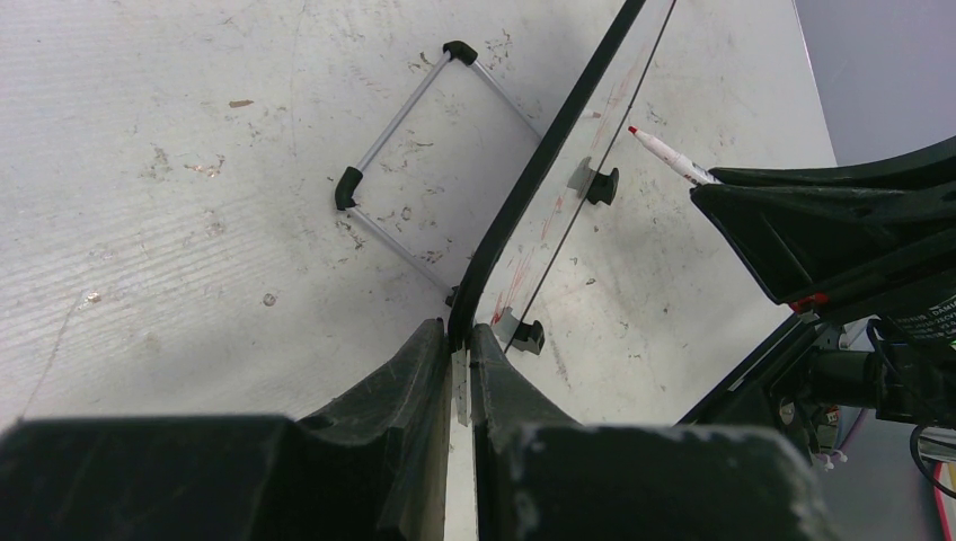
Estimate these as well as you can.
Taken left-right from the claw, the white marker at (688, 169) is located 13 cm right.
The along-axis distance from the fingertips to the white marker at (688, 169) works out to 15 cm.
